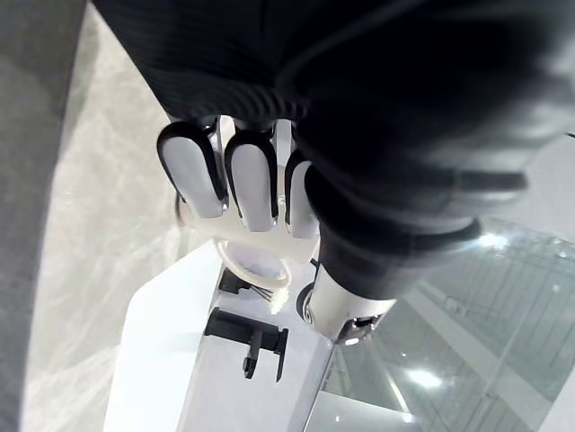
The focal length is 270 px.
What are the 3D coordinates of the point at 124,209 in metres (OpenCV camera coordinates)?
(-0.091, -0.009, 0.144)

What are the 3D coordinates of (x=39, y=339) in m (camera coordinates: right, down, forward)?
(-0.104, 0.046, 0.111)

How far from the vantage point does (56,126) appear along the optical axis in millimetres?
91

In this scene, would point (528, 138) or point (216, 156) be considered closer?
point (528, 138)

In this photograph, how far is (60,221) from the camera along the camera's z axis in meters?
0.105

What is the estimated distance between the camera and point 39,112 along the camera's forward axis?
8.9cm

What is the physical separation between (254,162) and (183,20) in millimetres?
44

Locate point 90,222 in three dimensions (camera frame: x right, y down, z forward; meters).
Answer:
(-0.091, -0.002, 0.121)

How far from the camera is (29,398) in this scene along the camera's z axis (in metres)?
0.113

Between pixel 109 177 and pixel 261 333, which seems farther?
pixel 261 333

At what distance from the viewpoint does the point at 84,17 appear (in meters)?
0.086

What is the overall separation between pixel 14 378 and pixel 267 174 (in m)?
0.131

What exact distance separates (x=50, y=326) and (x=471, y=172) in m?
0.163

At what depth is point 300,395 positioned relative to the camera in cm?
69.1

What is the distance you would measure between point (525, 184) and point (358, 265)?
0.162 ft

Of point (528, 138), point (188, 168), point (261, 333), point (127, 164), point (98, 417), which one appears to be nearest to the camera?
point (528, 138)

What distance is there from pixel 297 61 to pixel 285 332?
0.656 meters

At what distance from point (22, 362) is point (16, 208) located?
62 mm

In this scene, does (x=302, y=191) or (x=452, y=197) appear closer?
(x=452, y=197)

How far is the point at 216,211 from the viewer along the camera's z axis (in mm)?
117

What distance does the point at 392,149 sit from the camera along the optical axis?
0.066 m

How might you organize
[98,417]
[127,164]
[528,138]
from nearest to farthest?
[528,138]
[127,164]
[98,417]

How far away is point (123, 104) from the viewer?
11.8 centimetres
